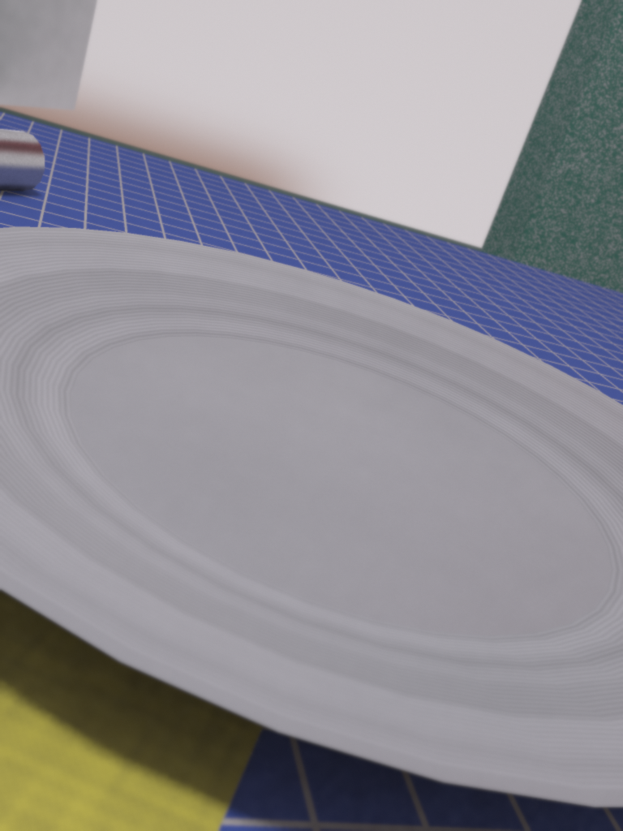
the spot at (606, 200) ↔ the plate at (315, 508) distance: 72.8 inches
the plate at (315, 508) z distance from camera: 8.2 inches
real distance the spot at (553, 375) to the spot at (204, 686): 9.8 inches
